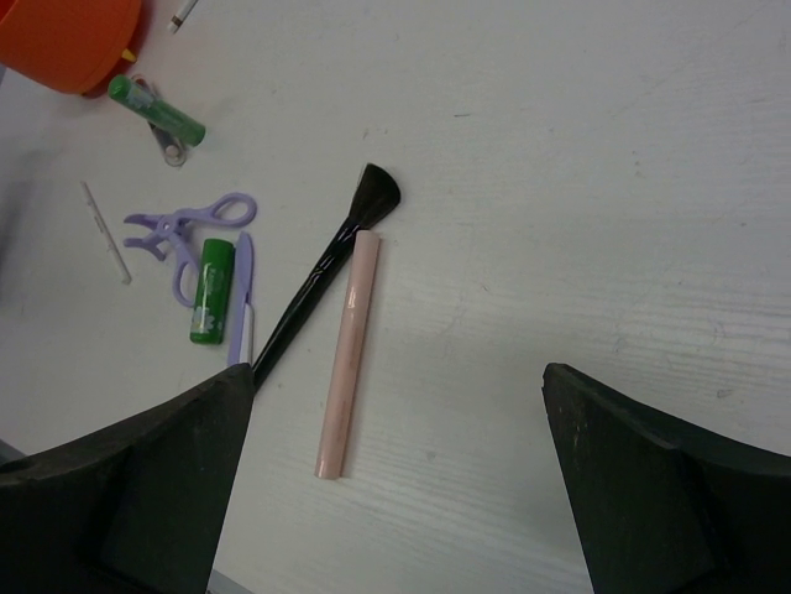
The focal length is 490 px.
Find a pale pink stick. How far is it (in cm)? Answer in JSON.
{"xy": [366, 244], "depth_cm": 25.9}
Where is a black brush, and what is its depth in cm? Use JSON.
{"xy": [377, 194], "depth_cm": 26.4}
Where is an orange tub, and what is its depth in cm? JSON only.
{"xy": [64, 43], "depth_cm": 41.9}
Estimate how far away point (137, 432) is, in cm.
9.2
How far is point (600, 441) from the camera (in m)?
0.107
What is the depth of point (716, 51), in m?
0.202
